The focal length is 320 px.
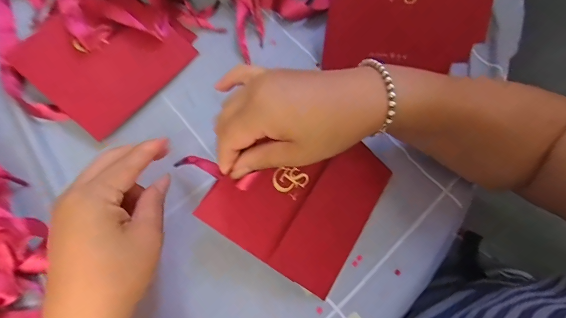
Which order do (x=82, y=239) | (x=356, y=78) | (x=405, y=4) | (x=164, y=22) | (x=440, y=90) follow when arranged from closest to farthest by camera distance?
(x=82, y=239) < (x=356, y=78) < (x=440, y=90) < (x=405, y=4) < (x=164, y=22)

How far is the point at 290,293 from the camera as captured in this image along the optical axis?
28.9cm

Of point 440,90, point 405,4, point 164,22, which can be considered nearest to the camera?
point 440,90

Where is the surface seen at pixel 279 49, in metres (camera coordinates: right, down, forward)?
(-0.004, -0.123, 0.357)

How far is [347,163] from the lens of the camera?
0.977 feet

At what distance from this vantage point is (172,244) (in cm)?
29.3

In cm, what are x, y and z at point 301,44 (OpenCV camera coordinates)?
(2.2, -13.0, 36.1)

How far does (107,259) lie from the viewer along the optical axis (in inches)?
7.59

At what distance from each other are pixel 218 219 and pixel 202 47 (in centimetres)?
20.5

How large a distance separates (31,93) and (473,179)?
44.7 cm

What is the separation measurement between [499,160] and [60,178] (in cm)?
40.6

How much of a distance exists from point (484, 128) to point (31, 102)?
43.0cm

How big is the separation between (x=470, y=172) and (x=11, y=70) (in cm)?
46.5

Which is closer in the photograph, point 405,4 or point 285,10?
point 405,4

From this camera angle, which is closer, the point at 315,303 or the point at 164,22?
the point at 315,303

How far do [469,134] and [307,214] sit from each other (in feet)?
0.509

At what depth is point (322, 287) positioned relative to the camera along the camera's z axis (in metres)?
0.282

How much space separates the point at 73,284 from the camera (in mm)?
185

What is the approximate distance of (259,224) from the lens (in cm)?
26.3

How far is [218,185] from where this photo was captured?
0.814 feet

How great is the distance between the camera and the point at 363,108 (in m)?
0.212

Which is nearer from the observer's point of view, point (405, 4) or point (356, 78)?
point (356, 78)

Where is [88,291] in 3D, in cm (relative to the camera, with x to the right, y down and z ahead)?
(-11.5, 7.8, 18.6)
